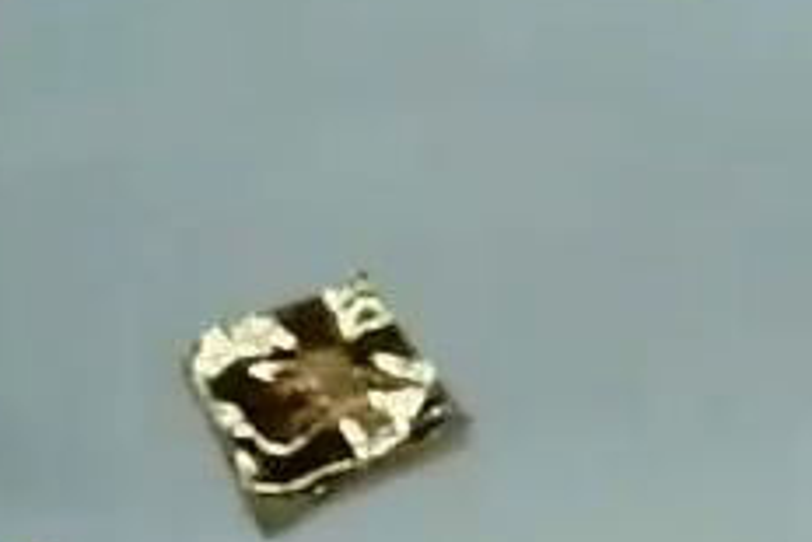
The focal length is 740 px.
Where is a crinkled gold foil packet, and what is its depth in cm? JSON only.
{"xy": [316, 386], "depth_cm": 20.2}
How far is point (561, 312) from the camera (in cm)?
22.8
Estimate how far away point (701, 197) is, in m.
0.271
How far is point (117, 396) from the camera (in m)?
0.193
